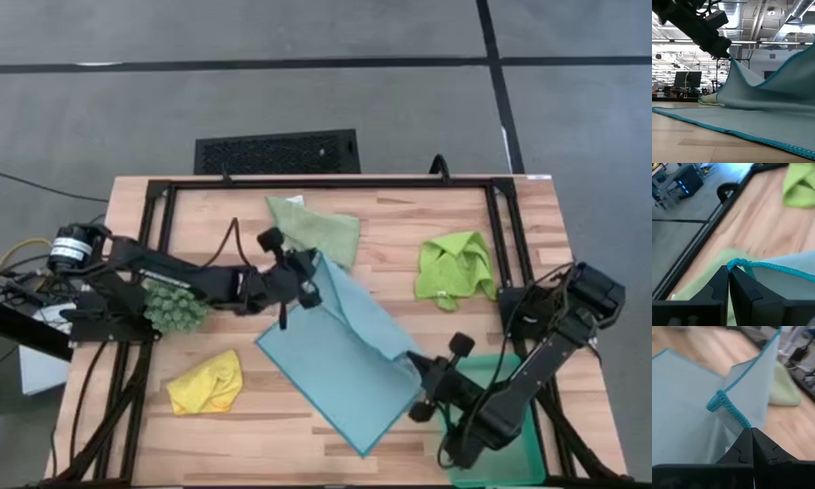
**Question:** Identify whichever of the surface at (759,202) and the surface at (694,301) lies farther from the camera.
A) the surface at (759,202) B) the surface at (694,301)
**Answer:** A) the surface at (759,202)

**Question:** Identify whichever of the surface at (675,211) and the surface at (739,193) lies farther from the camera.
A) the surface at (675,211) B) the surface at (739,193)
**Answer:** A) the surface at (675,211)

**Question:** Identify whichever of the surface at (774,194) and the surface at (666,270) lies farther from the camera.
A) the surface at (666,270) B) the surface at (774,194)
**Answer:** A) the surface at (666,270)

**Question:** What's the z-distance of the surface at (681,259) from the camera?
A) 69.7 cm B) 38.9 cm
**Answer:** B) 38.9 cm

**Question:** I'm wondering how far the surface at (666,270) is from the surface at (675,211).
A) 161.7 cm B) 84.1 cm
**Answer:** A) 161.7 cm

